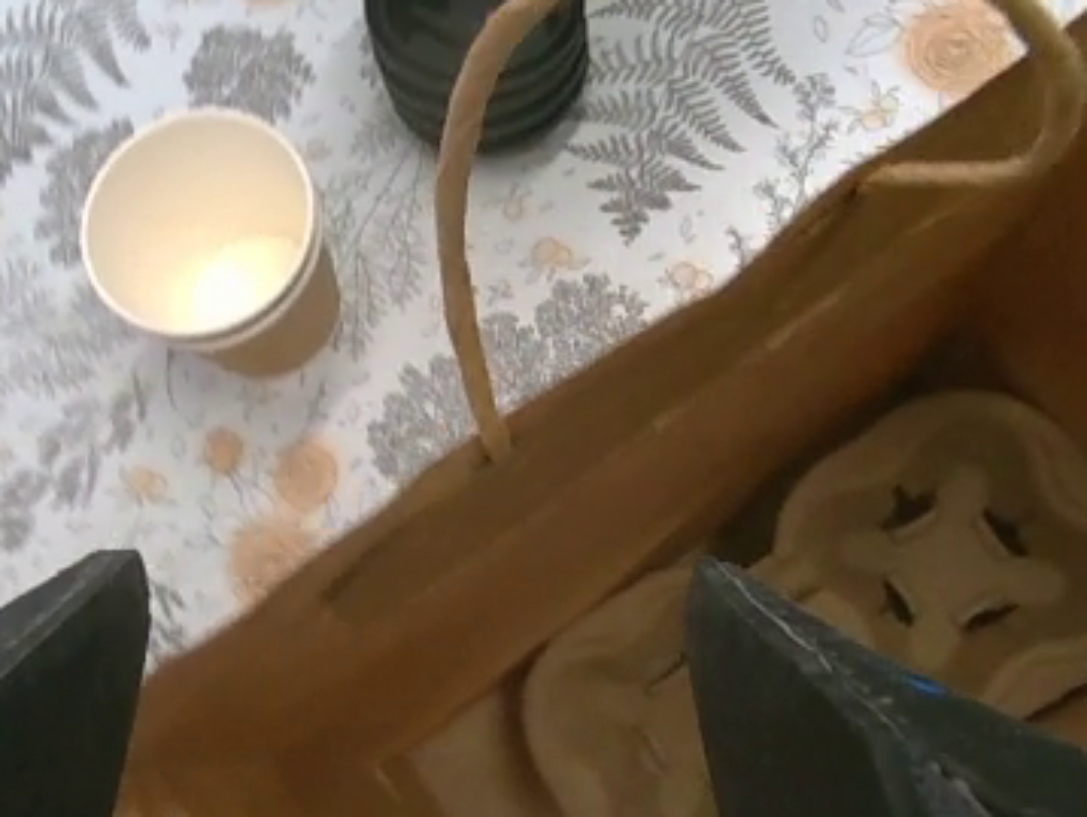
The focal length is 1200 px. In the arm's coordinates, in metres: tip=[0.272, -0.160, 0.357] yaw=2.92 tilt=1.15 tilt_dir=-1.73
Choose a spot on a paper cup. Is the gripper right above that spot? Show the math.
Paper cup: at (201, 247)
Going straight down, the gripper lands at: (536, 706)
Error right in the picture ≈ -0.124 m
Error up in the picture ≈ 0.172 m
Picture right, in the arm's axes = (cos(yaw), sin(yaw)) = (cos(2.92), sin(2.92)) = (-0.976, 0.220)
Picture up, in the arm's axes = (-sin(yaw), cos(yaw)) = (-0.220, -0.976)
Move = error right × picture right + error up × picture up = -0.124 × (-0.976, 0.220) + 0.172 × (-0.220, -0.976) = (0.083, -0.195) m
Goal = tip + move = (0.272, -0.160) + (0.083, -0.195) = (0.355, -0.355) m
Distance to move = √(0.083² + (-0.195)²) = 0.212 m
Lined up (within 0.02 m)? 0.212 ≥ 0.02, so no
